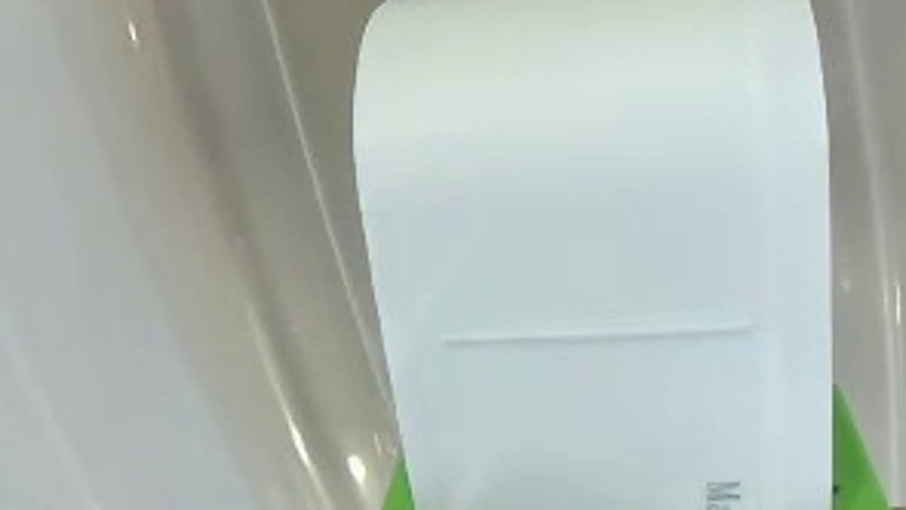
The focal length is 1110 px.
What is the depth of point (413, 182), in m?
0.108
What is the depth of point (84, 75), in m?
0.207
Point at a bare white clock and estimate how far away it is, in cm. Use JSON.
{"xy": [600, 324], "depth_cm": 11.0}
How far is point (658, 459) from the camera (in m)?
0.115
